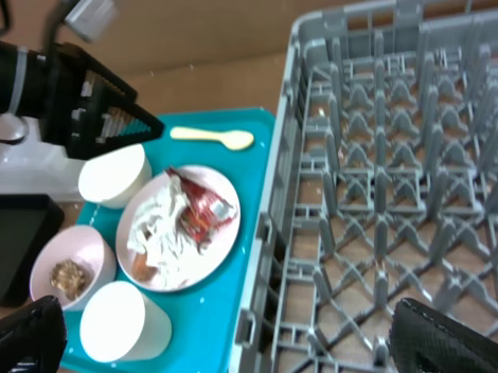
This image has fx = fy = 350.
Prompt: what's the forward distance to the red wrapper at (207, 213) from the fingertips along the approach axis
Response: 34.4 centimeters.

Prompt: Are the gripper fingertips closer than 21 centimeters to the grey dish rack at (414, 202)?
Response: no

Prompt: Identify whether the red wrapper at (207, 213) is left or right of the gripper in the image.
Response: I'd say left.

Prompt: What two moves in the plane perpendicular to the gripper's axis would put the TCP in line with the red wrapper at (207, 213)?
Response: To center the red wrapper at (207, 213) on the tool axis, the gripper moves 2.9 centimeters to the left and 15.5 centimeters down.

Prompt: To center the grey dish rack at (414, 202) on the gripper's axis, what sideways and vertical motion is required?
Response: The gripper should go 21.5 centimeters to the right and 10.7 centimeters down.

